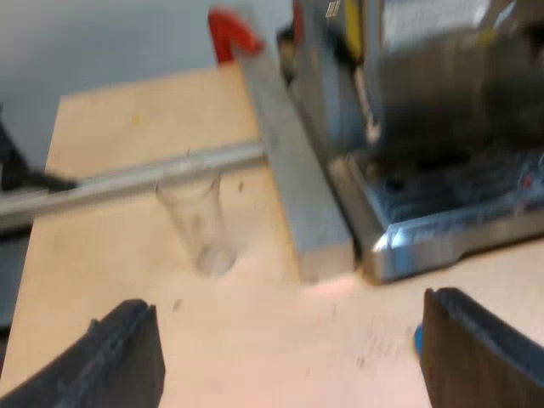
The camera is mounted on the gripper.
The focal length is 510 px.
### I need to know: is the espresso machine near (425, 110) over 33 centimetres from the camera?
yes

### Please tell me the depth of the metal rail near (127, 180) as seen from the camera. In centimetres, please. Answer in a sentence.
The z-distance from the camera to the metal rail near (127, 180) is 58.6 centimetres.

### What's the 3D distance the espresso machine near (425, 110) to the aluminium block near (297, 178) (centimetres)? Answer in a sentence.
The distance of the espresso machine near (425, 110) from the aluminium block near (297, 178) is about 14.1 centimetres.

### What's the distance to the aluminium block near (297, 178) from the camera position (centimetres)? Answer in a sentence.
The range from the camera to the aluminium block near (297, 178) is 51.7 centimetres.

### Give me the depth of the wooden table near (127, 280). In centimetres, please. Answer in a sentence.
Relative to the camera, the wooden table near (127, 280) sits at a depth of 51.8 centimetres.

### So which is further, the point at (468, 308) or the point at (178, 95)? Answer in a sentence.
Ranking the point at (468, 308) and the point at (178, 95) by depth, the farther comes out as the point at (178, 95).

